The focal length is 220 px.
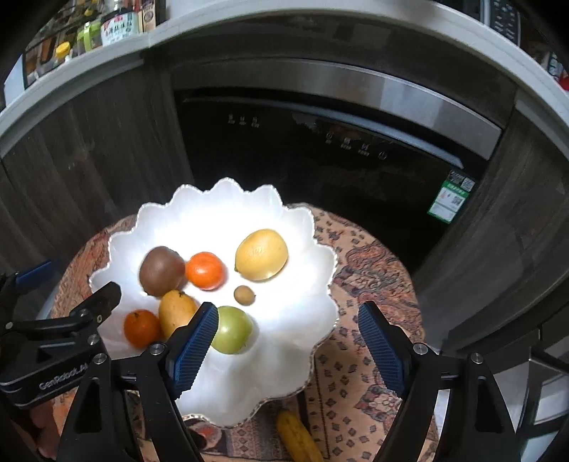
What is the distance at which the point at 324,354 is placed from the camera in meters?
0.21

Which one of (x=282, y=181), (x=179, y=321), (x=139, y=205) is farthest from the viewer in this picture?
(x=139, y=205)

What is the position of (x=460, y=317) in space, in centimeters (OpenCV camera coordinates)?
(43.3, 18.1, 39.9)

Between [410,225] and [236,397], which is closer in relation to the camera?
[236,397]

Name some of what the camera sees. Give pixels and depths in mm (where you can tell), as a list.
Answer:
- lemon (261, 254): 230 mm
- yellow mango (176, 311): 196 mm
- green fruit (233, 328): 187 mm
- yellow banana (298, 439)
- white scalloped plate (220, 203): 285 mm
- small brown round fruit (244, 294): 233 mm

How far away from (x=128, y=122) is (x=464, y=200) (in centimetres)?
64.5

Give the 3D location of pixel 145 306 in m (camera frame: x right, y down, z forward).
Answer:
(-0.177, 0.076, 0.224)

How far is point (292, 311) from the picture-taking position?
0.23m

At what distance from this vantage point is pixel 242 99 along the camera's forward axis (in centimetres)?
31.1

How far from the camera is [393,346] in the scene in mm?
73

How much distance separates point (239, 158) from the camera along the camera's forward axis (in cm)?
41.8

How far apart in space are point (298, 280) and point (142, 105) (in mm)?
498

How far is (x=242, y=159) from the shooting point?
1.370 ft

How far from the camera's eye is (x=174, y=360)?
66mm

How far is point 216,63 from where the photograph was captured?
0.874 feet

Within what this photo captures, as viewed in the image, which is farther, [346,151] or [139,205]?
[139,205]

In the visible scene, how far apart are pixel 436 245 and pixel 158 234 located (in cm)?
44.2

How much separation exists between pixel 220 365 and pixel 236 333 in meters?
0.05
